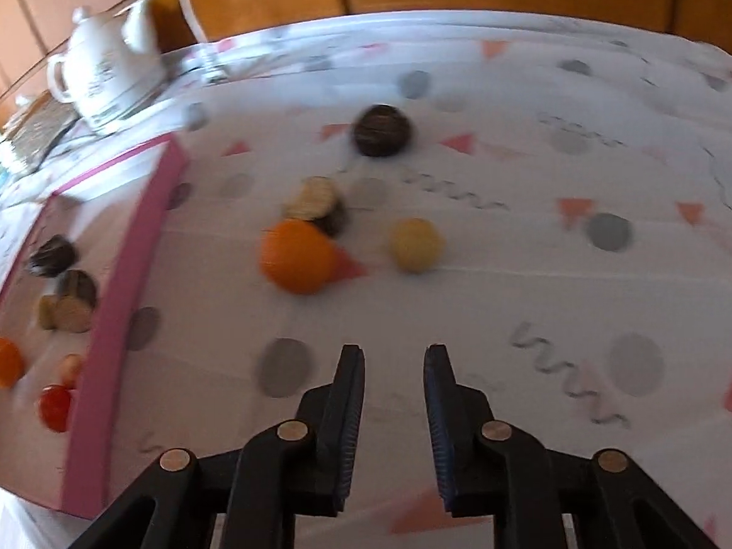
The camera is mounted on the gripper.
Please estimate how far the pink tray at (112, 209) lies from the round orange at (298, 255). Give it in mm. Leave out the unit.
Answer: 236
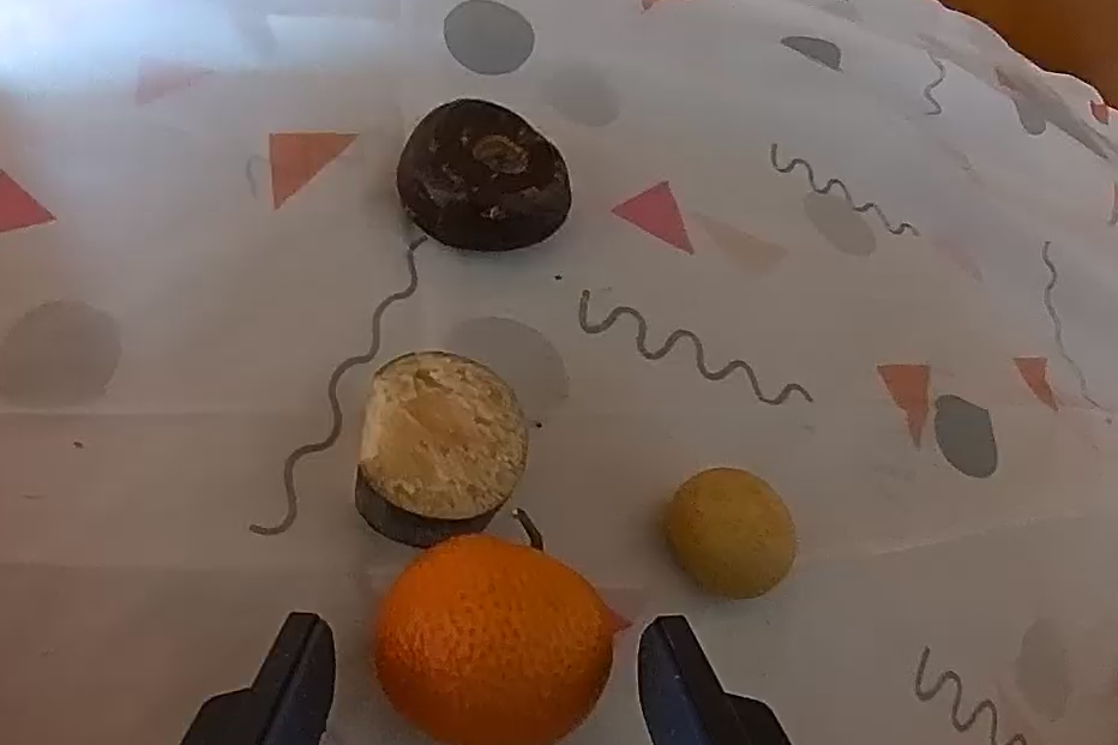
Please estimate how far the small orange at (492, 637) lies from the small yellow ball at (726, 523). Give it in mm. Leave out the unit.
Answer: 62
